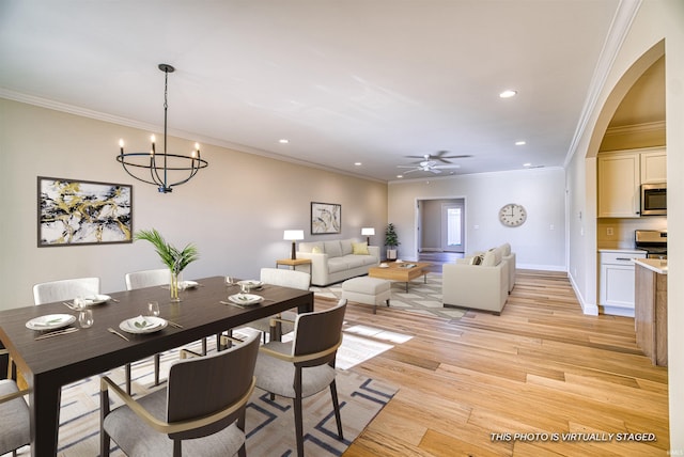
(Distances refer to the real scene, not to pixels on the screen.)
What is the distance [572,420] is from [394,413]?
117cm

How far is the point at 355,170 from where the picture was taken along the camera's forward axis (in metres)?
8.19

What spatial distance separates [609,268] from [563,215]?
4.14 m

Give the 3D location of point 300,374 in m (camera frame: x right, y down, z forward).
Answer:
(-0.22, 0.77, 1.61)

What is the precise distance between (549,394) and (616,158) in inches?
151

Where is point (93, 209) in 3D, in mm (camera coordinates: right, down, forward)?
(-3083, -232, 3799)

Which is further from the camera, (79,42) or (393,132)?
(393,132)

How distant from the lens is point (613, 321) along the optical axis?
3.95 metres

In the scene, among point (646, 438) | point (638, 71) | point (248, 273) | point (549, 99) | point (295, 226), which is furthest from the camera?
point (295, 226)

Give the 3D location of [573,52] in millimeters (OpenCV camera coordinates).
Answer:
(1916, -1456, 2535)

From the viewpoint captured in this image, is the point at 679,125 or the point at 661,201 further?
the point at 661,201

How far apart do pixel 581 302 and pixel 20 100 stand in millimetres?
7589

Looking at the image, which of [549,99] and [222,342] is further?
[549,99]

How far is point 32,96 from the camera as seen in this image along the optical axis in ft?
10.9

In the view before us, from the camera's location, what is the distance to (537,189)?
800cm

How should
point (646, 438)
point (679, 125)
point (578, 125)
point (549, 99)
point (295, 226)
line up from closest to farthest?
point (679, 125) → point (646, 438) → point (549, 99) → point (578, 125) → point (295, 226)

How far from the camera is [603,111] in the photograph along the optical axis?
308 cm

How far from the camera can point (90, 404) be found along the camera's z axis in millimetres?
2213

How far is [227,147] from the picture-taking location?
5.29 metres

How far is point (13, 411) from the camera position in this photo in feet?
4.58

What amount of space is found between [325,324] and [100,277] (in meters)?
3.69

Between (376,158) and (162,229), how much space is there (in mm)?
4311

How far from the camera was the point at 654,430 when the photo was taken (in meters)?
1.92
